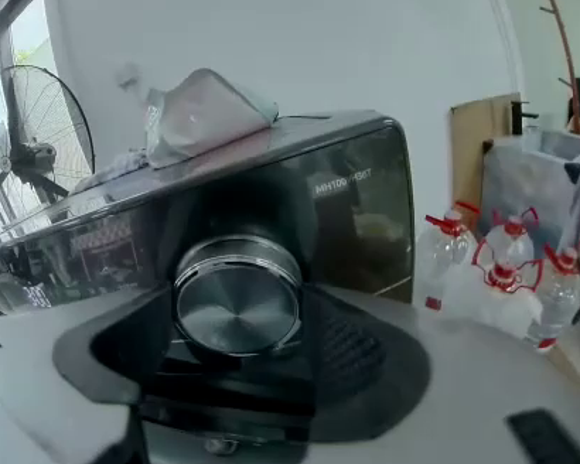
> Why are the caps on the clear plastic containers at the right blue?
They're not blue; the caps are red.
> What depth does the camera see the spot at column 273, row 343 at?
Approximately 0.101 metres
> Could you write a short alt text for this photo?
A gripper camera faces a round metallic knob on a glossy dark appliance panel, with clear plastic jugs off to the right.
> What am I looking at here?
A wide-angle view past a gripper shows a shiny round knob on a dark appliance front, with a soft plastic package on top, a spoked wheel at the left and clear containers with red caps at the right.
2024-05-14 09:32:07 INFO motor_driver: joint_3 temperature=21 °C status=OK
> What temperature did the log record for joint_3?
21 °C
